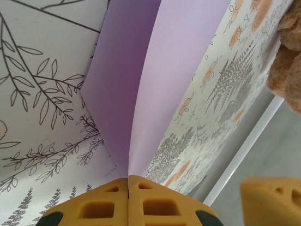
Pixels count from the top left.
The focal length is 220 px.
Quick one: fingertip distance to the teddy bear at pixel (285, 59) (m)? ~0.367 meters
